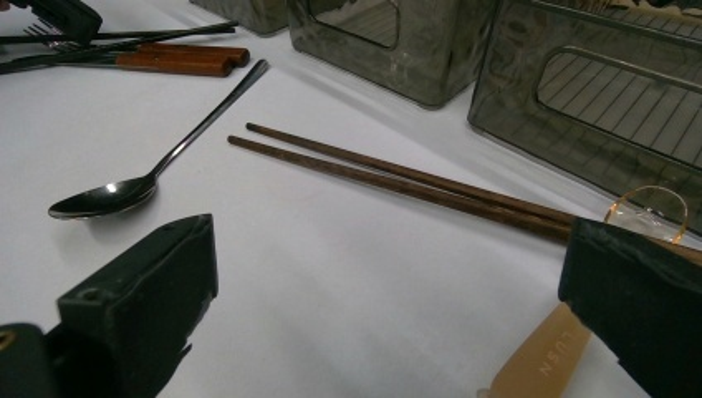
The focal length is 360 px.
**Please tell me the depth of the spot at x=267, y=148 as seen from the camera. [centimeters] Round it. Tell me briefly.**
Roughly 22 cm from the viewpoint.

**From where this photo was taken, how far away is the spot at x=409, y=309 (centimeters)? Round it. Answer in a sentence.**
It's 15 cm away.

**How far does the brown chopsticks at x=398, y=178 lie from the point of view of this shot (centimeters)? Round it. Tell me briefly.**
20 cm.

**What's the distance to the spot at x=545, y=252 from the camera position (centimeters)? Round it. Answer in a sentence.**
The camera is 16 cm from the spot at x=545, y=252.

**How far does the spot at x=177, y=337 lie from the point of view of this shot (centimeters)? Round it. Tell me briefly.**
Somewhere near 7 cm.

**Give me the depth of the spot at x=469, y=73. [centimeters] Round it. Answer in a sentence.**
The spot at x=469, y=73 sits about 24 cm away.

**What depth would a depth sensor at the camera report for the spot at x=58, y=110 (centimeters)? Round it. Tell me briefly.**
26 cm, roughly.

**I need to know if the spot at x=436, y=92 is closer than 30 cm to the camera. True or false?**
True.

